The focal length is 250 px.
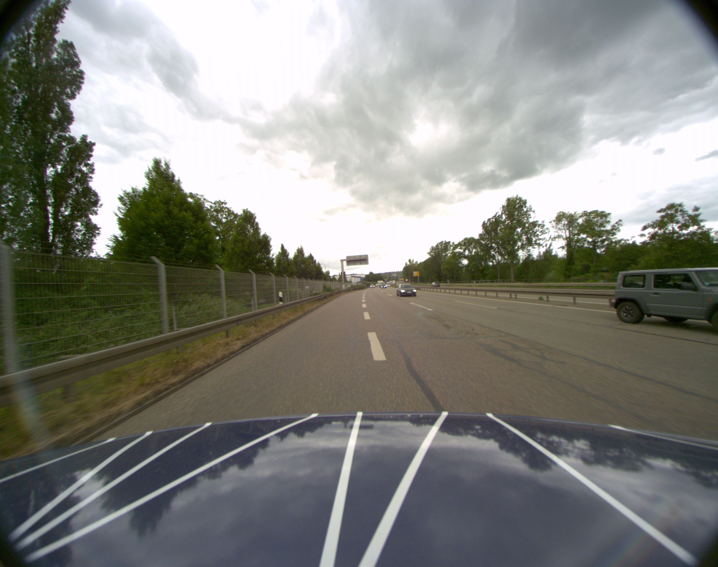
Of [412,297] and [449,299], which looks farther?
[412,297]

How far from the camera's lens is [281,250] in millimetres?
25698

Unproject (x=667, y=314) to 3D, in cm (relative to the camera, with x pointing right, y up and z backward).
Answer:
(865, -79, -710)

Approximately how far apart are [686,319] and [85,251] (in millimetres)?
32487

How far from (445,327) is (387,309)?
6231mm

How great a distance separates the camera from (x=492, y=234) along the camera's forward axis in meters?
59.0

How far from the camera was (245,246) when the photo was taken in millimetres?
16642

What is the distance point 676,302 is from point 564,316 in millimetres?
3324

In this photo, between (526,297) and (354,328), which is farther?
(526,297)

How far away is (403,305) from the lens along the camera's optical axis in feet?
57.0

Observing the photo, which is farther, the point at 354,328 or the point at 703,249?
the point at 703,249

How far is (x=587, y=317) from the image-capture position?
9981 millimetres

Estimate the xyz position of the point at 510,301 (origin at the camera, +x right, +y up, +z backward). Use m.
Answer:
(10.75, -1.05, -18.02)

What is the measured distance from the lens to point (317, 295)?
23008mm

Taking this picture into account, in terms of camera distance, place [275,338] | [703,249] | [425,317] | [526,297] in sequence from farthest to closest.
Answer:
[703,249]
[526,297]
[425,317]
[275,338]

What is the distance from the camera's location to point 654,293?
24.2 ft

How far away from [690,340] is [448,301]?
12860 millimetres

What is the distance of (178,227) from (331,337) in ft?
22.5

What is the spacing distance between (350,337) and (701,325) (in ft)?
33.6

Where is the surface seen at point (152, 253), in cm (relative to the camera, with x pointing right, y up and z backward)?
(-792, 126, -961)

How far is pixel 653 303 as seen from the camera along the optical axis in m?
7.34

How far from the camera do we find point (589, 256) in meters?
38.3

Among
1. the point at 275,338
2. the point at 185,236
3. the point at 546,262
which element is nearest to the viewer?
the point at 275,338
